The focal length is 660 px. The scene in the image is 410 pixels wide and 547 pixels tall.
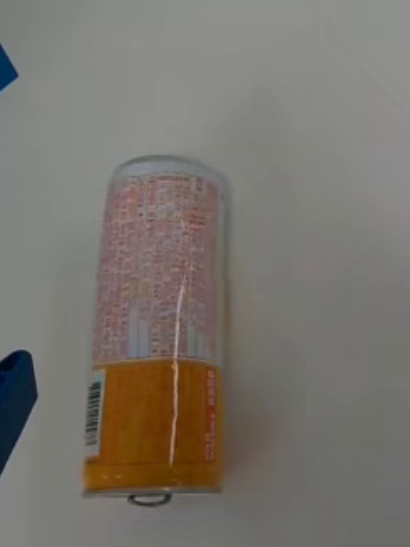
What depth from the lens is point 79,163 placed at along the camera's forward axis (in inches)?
14.20

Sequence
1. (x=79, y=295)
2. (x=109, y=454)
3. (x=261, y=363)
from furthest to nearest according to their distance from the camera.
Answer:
(x=79, y=295) → (x=261, y=363) → (x=109, y=454)

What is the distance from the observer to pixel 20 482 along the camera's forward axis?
1.039 ft

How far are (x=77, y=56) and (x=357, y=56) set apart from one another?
0.171 metres

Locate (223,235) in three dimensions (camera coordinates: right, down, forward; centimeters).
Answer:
(0.8, -1.7, 29.2)

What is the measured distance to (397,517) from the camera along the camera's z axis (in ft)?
0.816

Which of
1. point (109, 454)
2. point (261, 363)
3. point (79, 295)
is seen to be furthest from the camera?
point (79, 295)

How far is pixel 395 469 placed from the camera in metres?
0.253

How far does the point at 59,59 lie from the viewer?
39.2 centimetres

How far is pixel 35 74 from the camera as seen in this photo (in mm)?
396

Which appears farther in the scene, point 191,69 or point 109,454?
point 191,69

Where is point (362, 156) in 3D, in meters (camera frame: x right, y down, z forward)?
(0.072, -0.054, 0.295)

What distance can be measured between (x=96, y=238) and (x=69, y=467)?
10.7cm

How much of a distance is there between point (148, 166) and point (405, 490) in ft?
0.532

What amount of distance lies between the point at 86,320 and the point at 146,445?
0.324ft

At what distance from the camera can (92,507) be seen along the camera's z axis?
29.9cm

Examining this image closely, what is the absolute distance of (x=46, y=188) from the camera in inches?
14.34

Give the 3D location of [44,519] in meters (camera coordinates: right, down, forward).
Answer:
(-0.068, 0.104, 0.307)

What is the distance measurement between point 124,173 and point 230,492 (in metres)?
0.138

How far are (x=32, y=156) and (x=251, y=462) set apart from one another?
20.8 cm

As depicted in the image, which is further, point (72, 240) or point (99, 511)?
point (72, 240)

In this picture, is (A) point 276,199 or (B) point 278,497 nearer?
(B) point 278,497

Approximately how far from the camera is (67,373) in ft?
1.063
